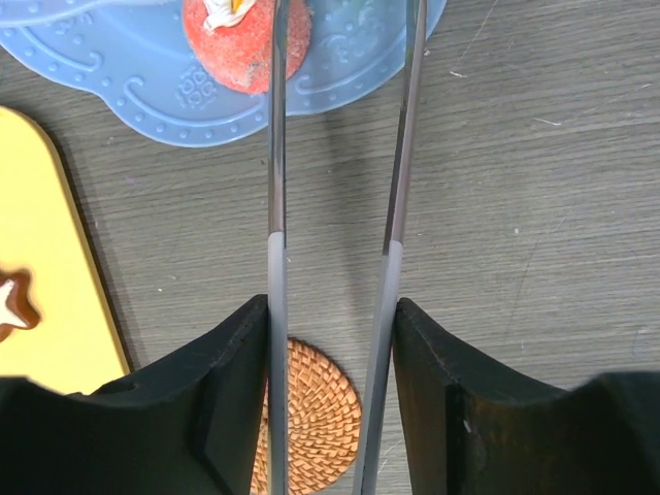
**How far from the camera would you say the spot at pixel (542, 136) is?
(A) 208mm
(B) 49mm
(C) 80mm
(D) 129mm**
(A) 208mm

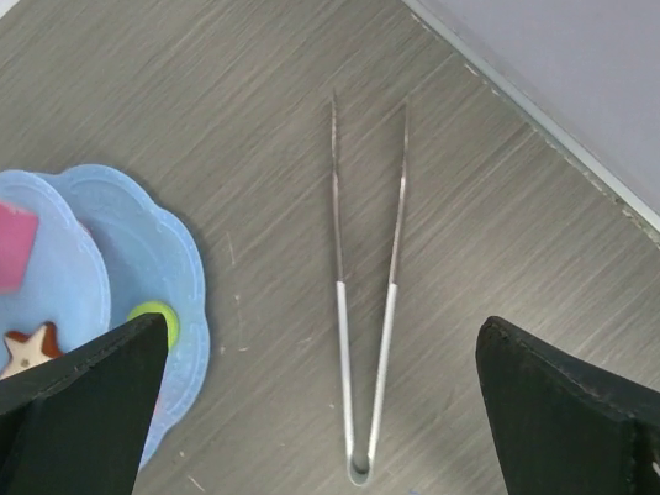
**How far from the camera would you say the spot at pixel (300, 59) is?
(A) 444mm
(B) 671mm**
(A) 444mm

